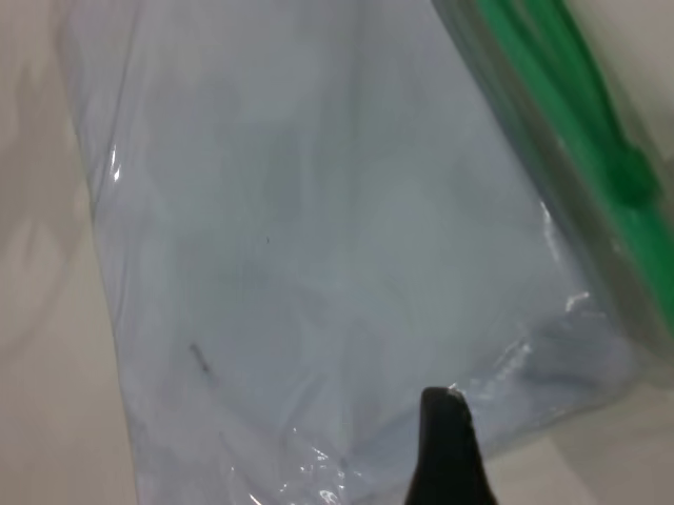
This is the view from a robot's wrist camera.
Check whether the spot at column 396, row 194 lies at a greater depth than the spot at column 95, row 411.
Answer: Nope
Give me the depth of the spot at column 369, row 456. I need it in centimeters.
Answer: 19.9
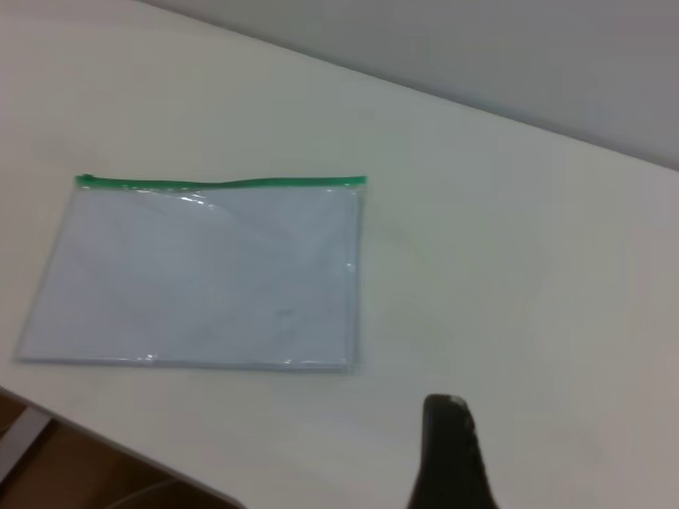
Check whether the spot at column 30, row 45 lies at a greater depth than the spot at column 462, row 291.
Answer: Yep
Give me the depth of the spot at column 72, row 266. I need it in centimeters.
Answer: 65.0
